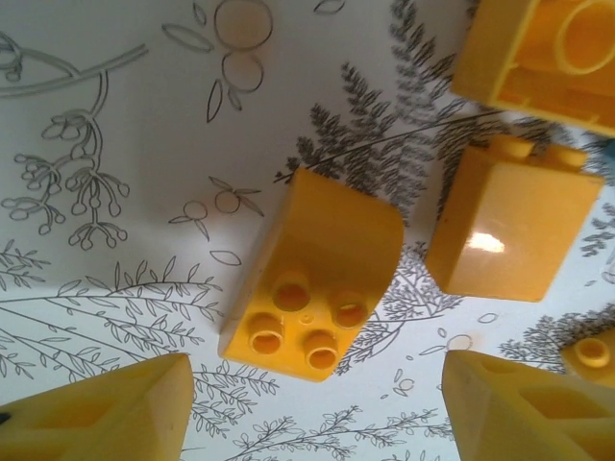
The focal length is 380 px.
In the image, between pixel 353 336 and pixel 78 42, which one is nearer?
pixel 78 42

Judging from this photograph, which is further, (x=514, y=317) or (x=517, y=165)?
(x=514, y=317)

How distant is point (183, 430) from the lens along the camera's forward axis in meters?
0.088

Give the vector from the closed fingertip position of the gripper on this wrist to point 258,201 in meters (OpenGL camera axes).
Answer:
(-0.016, 0.043, -0.009)

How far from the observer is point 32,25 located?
0.262ft

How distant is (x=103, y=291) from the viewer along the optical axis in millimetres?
112

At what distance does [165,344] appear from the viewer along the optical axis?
123 mm

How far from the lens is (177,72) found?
0.086m

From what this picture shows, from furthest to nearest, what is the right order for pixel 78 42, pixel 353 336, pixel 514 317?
pixel 514 317, pixel 353 336, pixel 78 42

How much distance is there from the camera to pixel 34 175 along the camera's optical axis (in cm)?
9.4

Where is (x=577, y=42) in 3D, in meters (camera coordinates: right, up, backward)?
(0.051, 0.036, -0.072)

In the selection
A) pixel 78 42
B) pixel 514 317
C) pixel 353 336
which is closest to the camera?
pixel 78 42

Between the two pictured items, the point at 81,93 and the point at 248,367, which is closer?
the point at 81,93

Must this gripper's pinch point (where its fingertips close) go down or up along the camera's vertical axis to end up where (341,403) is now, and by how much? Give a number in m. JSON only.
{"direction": "down", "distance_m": 0.032}

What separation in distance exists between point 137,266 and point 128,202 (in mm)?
20

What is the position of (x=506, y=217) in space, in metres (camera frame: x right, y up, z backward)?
(0.049, 0.003, -0.094)

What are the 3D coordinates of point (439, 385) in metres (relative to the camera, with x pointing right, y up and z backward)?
(0.050, -0.060, -0.143)

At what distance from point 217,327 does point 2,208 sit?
67mm

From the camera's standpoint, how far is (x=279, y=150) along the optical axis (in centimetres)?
9.7

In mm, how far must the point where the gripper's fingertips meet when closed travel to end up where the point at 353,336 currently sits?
14

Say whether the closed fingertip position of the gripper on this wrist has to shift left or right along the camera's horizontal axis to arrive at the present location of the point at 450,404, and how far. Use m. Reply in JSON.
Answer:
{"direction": "right", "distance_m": 0.032}

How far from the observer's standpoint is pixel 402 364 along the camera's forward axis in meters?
0.137

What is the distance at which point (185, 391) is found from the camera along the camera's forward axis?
8.9cm

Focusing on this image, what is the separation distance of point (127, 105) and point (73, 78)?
0.012 meters

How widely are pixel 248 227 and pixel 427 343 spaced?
7.7 centimetres
